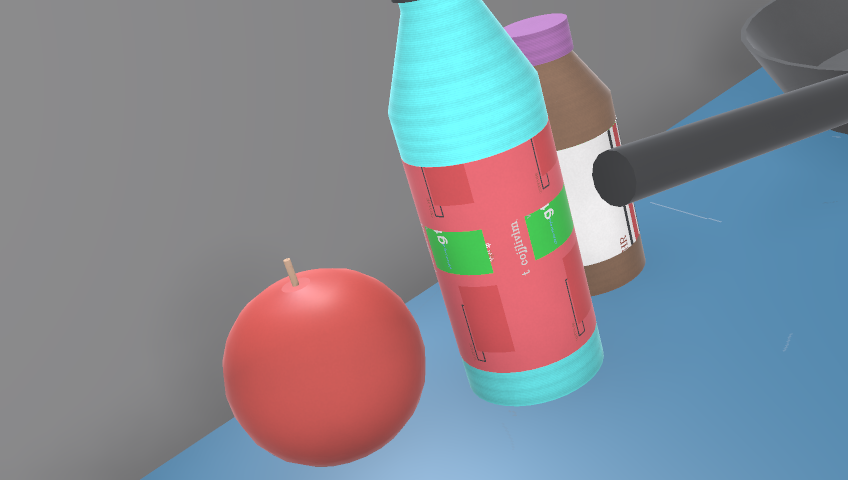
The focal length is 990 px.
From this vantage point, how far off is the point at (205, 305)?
40.3 centimetres
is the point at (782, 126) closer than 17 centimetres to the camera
no
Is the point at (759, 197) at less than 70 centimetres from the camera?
yes
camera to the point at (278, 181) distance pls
41.8 centimetres
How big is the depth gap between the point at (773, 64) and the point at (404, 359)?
16.5 centimetres
